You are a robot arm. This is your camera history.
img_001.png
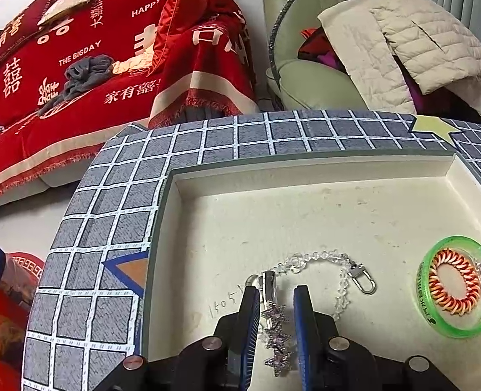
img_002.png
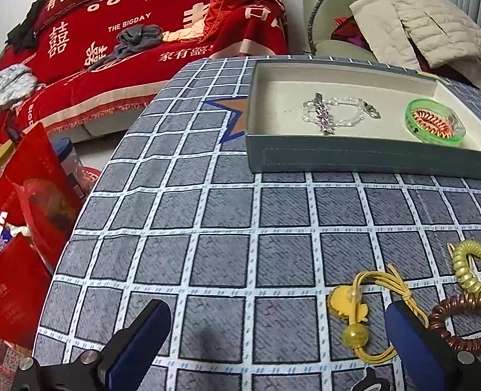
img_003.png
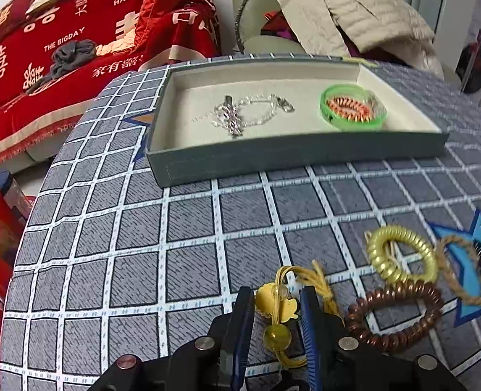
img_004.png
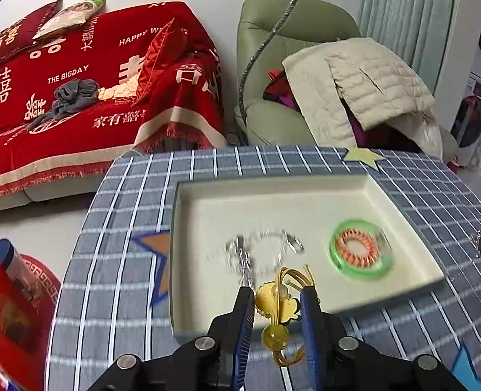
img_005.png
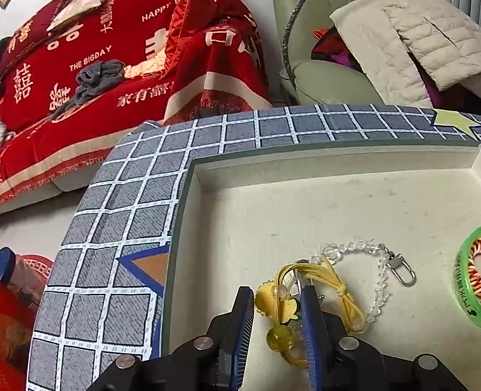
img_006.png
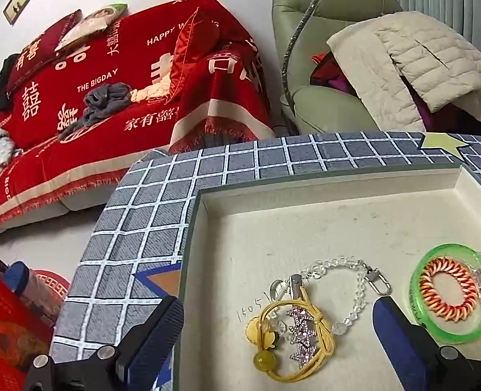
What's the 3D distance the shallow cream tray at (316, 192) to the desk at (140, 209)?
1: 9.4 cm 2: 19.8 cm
2
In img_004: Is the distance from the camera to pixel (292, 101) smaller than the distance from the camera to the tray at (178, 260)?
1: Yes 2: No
2
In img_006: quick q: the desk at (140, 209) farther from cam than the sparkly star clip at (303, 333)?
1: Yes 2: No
1
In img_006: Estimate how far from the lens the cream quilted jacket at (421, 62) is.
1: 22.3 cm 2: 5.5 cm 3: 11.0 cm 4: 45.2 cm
4
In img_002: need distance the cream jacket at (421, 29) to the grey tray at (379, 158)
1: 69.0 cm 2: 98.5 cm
1
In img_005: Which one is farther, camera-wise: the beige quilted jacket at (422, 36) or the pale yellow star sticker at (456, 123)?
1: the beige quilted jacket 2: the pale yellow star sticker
1
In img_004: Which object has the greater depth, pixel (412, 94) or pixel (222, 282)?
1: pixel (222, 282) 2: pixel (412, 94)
2
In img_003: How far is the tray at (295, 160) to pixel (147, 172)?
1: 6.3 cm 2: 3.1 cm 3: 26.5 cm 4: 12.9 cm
4
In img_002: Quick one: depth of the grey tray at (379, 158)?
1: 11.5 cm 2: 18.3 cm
2
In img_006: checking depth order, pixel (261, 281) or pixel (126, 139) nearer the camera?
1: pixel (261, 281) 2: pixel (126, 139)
1
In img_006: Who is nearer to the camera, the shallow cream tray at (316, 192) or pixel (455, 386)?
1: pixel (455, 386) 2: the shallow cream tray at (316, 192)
1
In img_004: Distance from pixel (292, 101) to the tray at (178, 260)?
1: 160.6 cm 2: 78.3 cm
2
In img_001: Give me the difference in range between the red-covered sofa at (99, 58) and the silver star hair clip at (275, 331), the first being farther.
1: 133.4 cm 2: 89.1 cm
2
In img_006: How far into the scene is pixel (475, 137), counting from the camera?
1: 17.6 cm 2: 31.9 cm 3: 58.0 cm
2
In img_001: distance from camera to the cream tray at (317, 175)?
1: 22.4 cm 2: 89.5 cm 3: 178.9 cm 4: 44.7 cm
1
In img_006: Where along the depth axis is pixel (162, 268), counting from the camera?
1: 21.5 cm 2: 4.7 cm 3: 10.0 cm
1
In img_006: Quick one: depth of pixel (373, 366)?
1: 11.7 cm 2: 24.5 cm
1
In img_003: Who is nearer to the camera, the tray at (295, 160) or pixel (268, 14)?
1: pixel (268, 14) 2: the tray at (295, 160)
2
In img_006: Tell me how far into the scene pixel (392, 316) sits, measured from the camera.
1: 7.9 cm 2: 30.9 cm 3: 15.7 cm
1
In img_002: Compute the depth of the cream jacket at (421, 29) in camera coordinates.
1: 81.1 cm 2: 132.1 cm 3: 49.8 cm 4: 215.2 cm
3
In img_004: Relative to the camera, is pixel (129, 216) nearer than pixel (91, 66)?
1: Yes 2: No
1
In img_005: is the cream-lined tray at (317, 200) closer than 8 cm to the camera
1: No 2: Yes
1
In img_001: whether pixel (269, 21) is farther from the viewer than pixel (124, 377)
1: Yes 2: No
1
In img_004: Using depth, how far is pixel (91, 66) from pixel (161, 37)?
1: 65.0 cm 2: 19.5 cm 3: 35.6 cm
1
